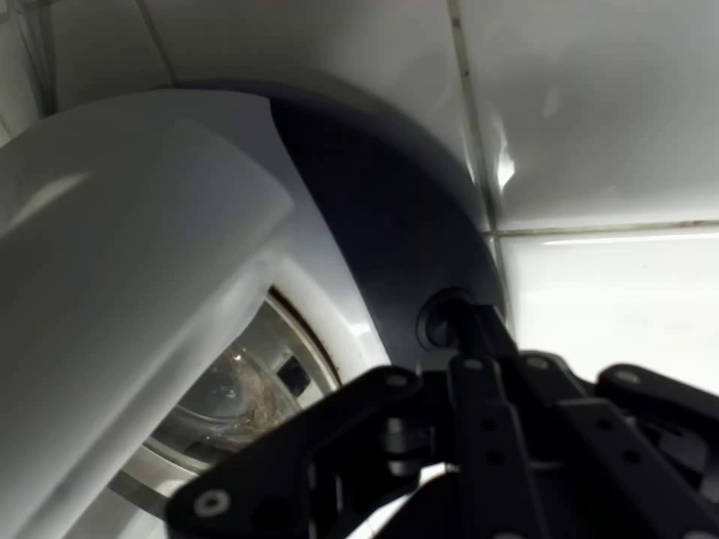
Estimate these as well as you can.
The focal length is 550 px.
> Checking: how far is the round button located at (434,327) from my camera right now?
The camera is 18.1cm from the round button located at (434,327).
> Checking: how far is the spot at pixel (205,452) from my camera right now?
The camera is 24.4cm from the spot at pixel (205,452).
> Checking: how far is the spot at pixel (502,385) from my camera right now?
The camera is 12.3cm from the spot at pixel (502,385).
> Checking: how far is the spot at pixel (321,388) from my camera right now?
The camera is 18.6cm from the spot at pixel (321,388).
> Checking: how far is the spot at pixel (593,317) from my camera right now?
The camera is 19.9cm from the spot at pixel (593,317).
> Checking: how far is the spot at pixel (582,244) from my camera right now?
The camera is 18.4cm from the spot at pixel (582,244).
